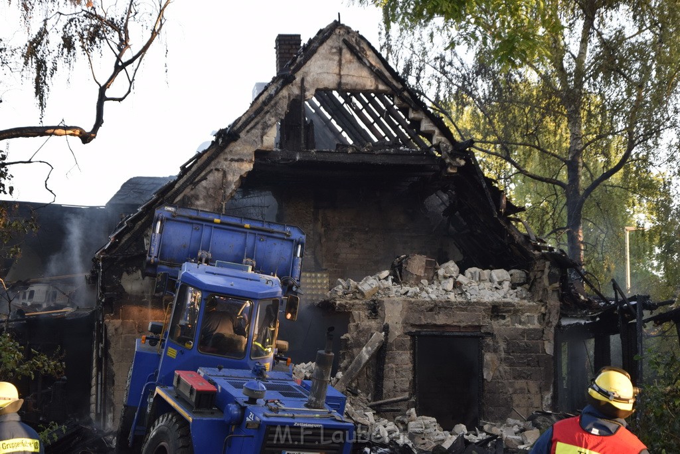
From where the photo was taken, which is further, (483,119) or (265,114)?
(483,119)

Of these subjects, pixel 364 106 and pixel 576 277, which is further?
pixel 576 277

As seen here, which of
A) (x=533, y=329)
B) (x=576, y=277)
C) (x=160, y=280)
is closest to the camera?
(x=160, y=280)

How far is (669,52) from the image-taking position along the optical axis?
17.5m

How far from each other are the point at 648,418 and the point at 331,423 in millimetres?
3884

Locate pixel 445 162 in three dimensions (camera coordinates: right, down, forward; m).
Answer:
(2.16, -1.31, 14.71)

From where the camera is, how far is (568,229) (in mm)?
20516

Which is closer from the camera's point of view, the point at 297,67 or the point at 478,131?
the point at 297,67

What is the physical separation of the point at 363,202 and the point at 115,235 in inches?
253

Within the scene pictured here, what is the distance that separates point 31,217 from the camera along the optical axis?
414 inches

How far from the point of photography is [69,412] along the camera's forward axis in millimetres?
14695

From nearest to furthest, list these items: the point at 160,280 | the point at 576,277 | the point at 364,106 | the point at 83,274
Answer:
the point at 160,280 < the point at 364,106 < the point at 576,277 < the point at 83,274

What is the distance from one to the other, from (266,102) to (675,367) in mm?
9165

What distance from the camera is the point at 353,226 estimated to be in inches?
690

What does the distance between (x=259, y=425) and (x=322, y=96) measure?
39.7 feet

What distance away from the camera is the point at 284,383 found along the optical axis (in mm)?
8180

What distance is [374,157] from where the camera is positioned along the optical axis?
1502 centimetres

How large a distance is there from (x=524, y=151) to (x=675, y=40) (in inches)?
208

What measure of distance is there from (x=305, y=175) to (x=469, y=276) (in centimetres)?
450

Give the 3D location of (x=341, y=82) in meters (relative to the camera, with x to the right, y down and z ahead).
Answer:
(0.03, -3.04, 15.16)

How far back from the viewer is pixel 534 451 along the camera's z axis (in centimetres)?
425

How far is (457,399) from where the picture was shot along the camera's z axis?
16766 mm

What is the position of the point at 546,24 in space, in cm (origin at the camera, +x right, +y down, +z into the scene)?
(496, -486, 1731)
